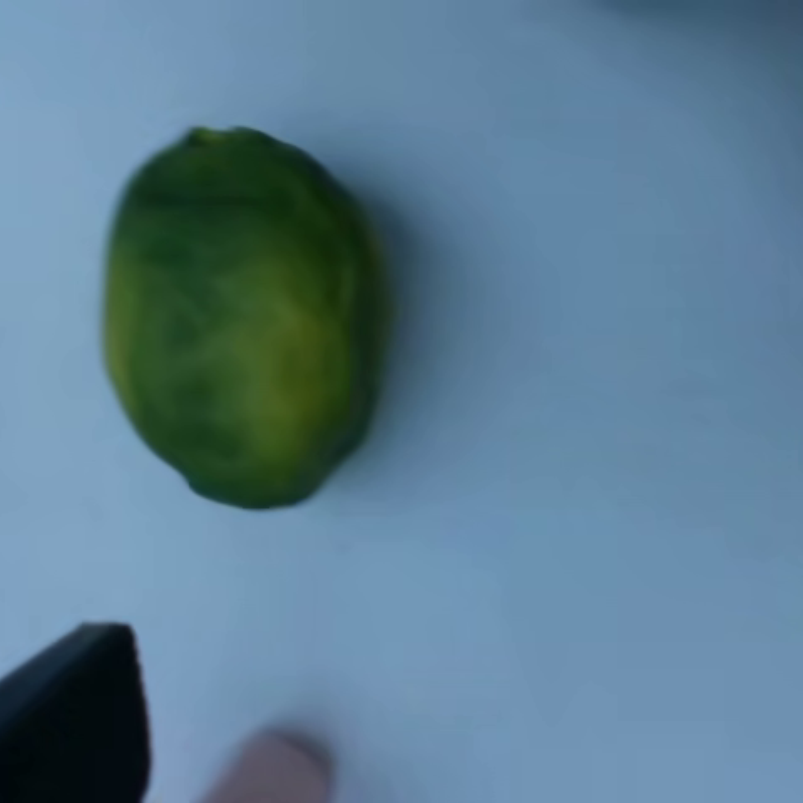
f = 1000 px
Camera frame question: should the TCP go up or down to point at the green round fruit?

up

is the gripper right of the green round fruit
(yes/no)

yes

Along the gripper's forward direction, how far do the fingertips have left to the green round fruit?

10.6 cm

